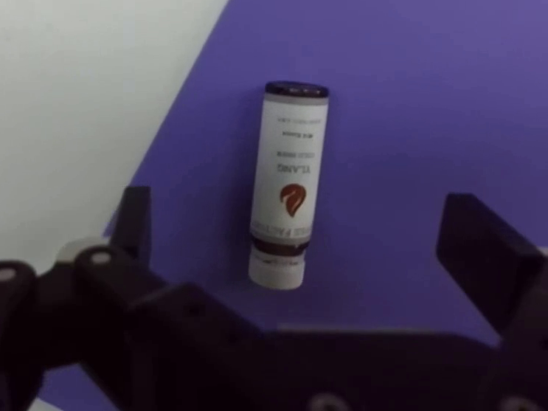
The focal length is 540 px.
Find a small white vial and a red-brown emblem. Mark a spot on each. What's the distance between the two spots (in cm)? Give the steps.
Small white vial: at (289, 167), depth ≈ 19.6 cm
Red-brown emblem: at (293, 198), depth ≈ 19.8 cm
Difference across the image ≈ 1.2 cm
Depth difference = 19.8 - 19.6 = 0.2 cm
Straight-line distance = sqrt(difference across the image^2 + depth difference^2) = sqrt(1.2^2 + 0.2^2) = 1.2 cm
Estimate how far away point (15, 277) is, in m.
0.107
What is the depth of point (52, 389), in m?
0.244
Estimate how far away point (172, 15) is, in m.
0.210
